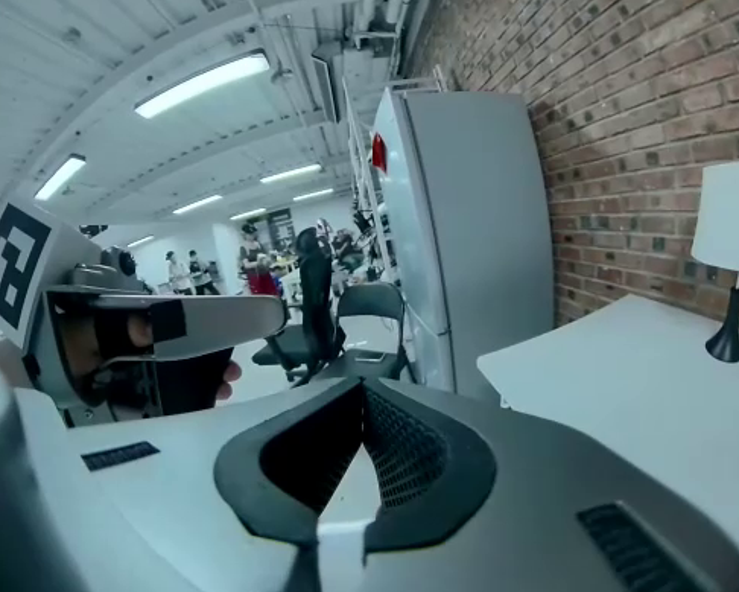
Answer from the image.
The spot at pixel (x=452, y=346) is at a depth of 0.794 metres.
The spot at pixel (x=411, y=180) is at a depth of 0.630 metres.
The spot at pixel (x=280, y=323) is at a depth of 0.126 metres.
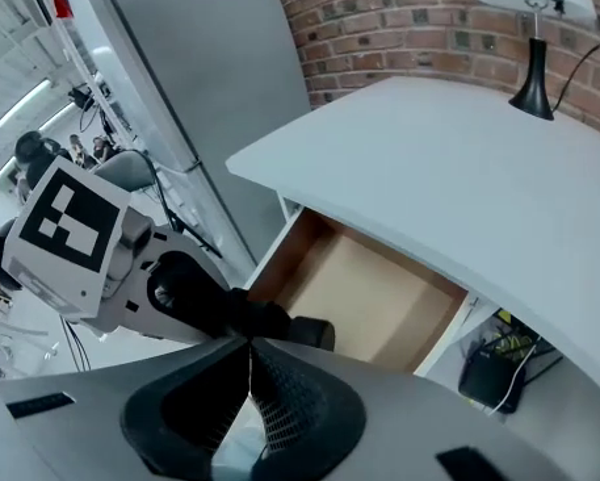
The spot at pixel (x=351, y=309) is at a depth of 0.342 metres.
The spot at pixel (x=242, y=255) is at a depth of 0.746 metres.
The spot at pixel (x=116, y=199) is at a depth of 0.098 metres.
